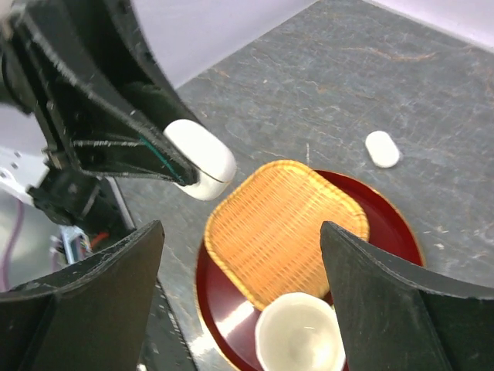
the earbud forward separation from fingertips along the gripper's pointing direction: 0.052 meters
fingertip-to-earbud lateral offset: 0.018 meters to the left
